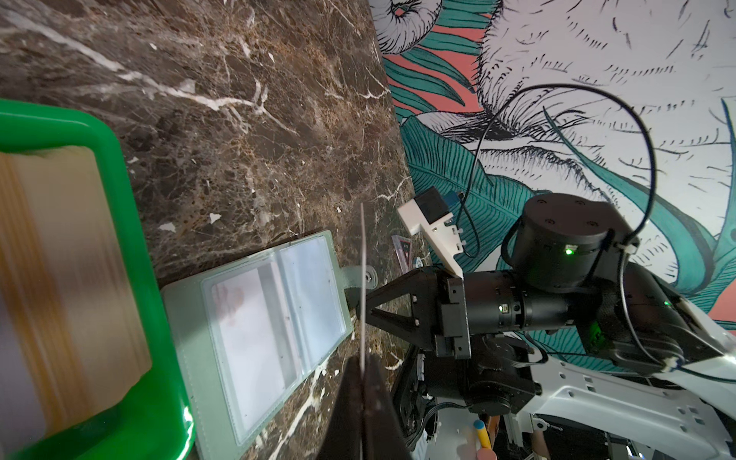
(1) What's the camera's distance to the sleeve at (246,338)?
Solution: Maybe 16.9 centimeters.
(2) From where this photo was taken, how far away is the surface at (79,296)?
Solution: I'd estimate 9.1 centimeters.
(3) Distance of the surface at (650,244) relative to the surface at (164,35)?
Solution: 76.4 centimeters or so.
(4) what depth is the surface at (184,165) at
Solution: 16.3 centimeters, roughly.
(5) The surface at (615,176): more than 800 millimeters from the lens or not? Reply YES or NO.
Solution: NO.
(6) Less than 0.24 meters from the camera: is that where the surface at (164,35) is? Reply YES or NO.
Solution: YES.
